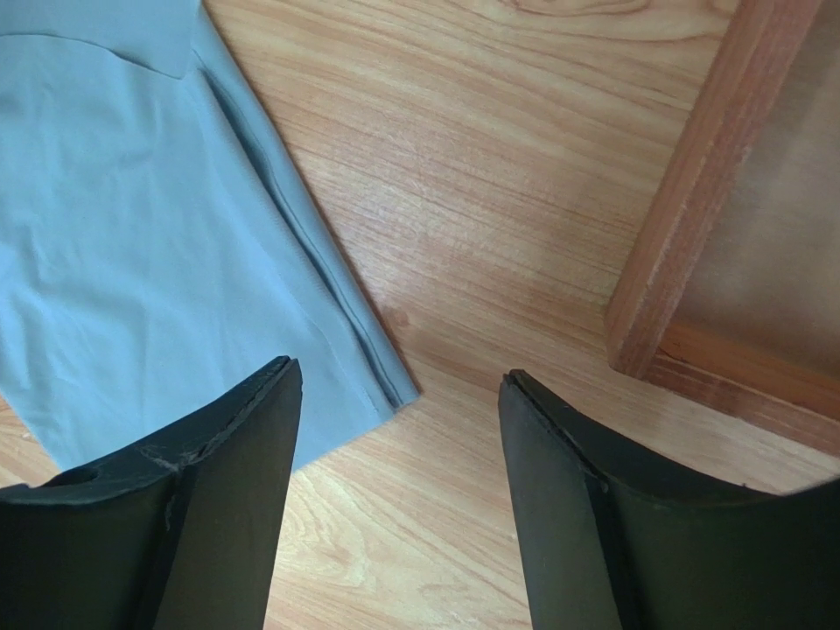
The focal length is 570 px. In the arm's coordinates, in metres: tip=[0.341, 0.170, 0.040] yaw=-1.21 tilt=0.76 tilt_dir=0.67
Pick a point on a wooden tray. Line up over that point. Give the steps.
Wooden tray: at (786, 313)
Where the gripper would land: (422, 355)
Gap right in the picture ≈ 0.094 m
Gap up in the picture ≈ 0.018 m
Picture right, in the arm's axes = (cos(yaw), sin(yaw)) = (cos(-1.21), sin(-1.21)) = (0.353, -0.936)
Picture up, in the arm's axes = (-sin(yaw), cos(yaw)) = (0.936, 0.353)
Move = gap right × picture right + gap up × picture up = 0.094 × (0.353, -0.936) + 0.018 × (0.936, 0.353) = (0.050, -0.082) m
New position = tip + move = (0.341, 0.170) + (0.050, -0.082) = (0.391, 0.088) m
Distance to move = √(0.050² + (-0.082)²) = 0.096 m
Lined up to begin with (within 0.02 m)? 0.096 ≥ 0.02, so no
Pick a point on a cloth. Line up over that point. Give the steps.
Cloth: at (78, 198)
Where the gripper would land: (422, 355)
Gap right in the picture ≈ -0.127 m
Gap up in the picture ≈ 0.051 m
Picture right, in the arm's axes = (cos(yaw), sin(yaw)) = (cos(-1.21), sin(-1.21)) = (0.353, -0.936)
Picture up, in the arm's axes = (-sin(yaw), cos(yaw)) = (0.936, 0.353)
Move = gap right × picture right + gap up × picture up = -0.127 × (0.353, -0.936) + 0.051 × (0.936, 0.353) = (0.003, 0.137) m
New position = tip + move = (0.341, 0.170) + (0.003, 0.137) = (0.344, 0.307) m
Distance to move = √(0.003² + 0.137²) = 0.137 m
Lined up to begin with (within 0.02 m)? 0.137 ≥ 0.02, so no
